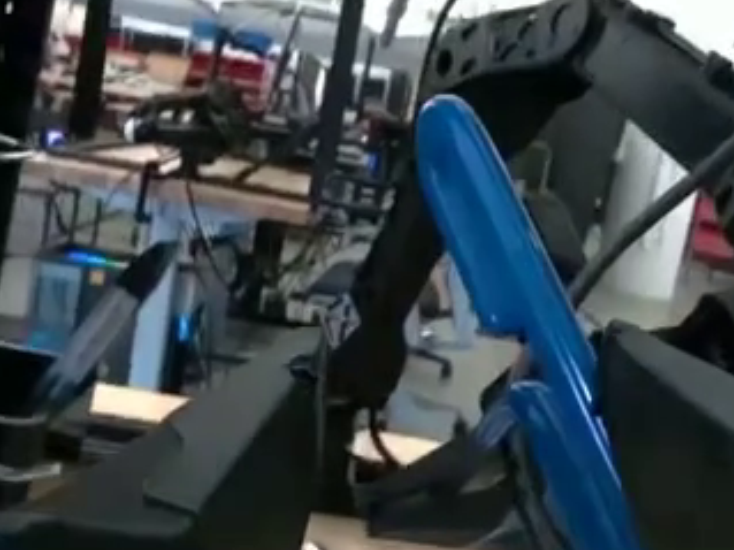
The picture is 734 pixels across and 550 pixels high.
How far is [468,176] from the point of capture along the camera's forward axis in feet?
0.451

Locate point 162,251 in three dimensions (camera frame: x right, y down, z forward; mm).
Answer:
(-104, -12, 388)

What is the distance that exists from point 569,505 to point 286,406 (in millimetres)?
72

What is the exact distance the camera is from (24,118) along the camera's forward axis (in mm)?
408

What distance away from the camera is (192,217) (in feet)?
6.909

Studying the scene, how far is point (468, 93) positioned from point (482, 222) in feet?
1.071

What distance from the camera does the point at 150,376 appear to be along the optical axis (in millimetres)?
2329

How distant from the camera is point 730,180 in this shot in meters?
0.291

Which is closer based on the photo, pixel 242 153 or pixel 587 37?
pixel 587 37

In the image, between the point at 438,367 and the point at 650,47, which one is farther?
the point at 438,367

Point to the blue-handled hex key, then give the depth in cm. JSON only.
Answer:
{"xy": [564, 371], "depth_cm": 12.8}

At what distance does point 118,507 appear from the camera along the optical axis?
2.34 inches

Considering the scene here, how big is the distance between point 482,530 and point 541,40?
0.285 meters

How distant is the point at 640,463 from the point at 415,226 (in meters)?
0.434

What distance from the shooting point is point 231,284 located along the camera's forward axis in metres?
2.921

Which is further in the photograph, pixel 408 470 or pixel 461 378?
pixel 461 378

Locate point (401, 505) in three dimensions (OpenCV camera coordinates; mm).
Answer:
(10, 64, 212)

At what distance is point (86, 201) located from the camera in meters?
2.395
